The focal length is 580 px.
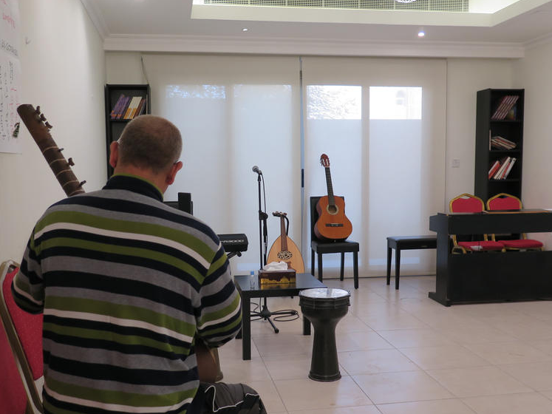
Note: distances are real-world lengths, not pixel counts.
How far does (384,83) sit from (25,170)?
5.09 meters

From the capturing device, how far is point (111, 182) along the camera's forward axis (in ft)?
4.94

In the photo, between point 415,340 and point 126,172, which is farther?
point 415,340

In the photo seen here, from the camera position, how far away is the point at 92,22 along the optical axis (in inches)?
206

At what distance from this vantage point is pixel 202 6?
560cm

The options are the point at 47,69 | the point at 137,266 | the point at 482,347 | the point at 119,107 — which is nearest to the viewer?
the point at 137,266

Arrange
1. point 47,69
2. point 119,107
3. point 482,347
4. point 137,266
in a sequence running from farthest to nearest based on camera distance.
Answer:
point 119,107 → point 482,347 → point 47,69 → point 137,266

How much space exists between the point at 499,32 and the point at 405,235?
2.46 meters

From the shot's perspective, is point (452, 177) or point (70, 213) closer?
point (70, 213)

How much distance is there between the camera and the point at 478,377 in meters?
3.56

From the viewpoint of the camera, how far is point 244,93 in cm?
664

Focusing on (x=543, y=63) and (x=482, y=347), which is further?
(x=543, y=63)

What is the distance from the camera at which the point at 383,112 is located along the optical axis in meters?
6.90

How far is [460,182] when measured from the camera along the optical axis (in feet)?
23.2

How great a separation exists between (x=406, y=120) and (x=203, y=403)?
5.83 meters

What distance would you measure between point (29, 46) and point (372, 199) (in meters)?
4.78

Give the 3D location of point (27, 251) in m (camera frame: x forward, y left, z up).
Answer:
(1.51, 0.65, -0.12)

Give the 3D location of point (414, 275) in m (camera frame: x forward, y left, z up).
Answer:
(7.04, -1.69, -0.84)

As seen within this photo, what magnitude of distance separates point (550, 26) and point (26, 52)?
5.27m

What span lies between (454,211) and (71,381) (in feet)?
18.3

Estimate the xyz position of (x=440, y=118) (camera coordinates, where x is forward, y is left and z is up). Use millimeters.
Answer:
(6983, -1973, 1060)

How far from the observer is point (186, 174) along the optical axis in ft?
21.5

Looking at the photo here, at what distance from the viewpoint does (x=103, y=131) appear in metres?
5.96
